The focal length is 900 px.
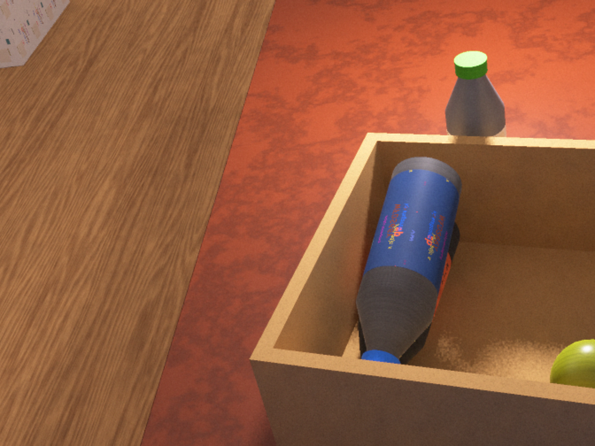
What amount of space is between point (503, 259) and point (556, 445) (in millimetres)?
287

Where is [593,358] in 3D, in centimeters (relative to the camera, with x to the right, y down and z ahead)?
(21.8, 10.0, 65.4)

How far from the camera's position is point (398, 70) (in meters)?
1.20

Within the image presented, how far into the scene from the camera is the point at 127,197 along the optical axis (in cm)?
235.7

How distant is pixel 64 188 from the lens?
245.2cm

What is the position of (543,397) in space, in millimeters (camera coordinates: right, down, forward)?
(157, 112, 568)

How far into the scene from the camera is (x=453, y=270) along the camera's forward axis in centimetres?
85.7

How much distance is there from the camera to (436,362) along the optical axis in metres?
0.77

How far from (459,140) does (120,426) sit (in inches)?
44.21

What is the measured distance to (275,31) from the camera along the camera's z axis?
1.37 meters

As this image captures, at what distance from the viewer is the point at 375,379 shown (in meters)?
0.61

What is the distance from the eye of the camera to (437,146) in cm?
82.7

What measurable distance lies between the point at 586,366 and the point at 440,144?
0.26 meters

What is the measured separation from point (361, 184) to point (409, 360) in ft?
0.55

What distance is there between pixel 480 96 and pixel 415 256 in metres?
0.20

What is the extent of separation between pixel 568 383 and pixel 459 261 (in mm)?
229

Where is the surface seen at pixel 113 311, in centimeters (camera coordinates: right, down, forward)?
(-40.4, 19.4, 200.0)

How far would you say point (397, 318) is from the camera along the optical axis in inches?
26.68
